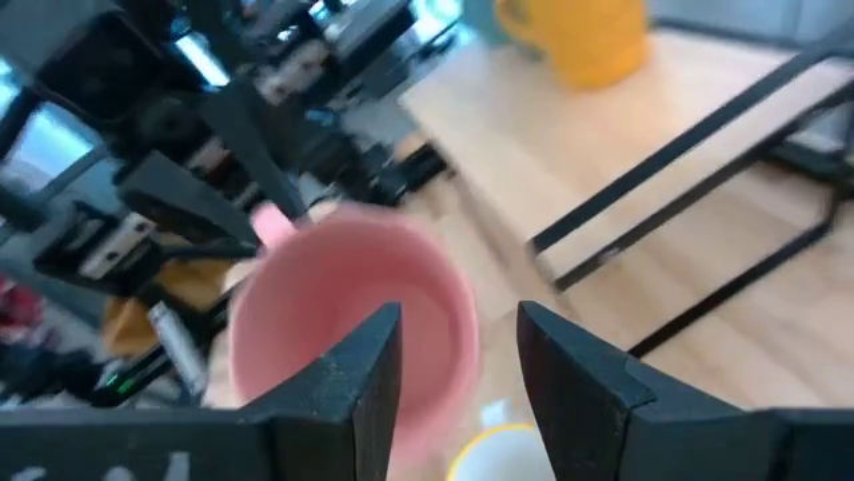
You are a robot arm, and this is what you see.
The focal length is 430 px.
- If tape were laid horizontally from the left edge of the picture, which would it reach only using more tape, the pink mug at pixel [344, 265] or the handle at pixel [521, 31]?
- The handle
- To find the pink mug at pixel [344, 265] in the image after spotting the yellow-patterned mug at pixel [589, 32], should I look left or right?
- Left
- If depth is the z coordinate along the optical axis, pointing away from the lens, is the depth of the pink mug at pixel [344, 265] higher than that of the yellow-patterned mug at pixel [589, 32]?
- No
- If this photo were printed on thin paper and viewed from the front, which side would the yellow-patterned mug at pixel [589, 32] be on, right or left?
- Right
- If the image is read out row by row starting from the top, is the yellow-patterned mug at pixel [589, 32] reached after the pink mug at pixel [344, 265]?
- No
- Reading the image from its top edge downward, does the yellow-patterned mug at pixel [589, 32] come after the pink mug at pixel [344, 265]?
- No
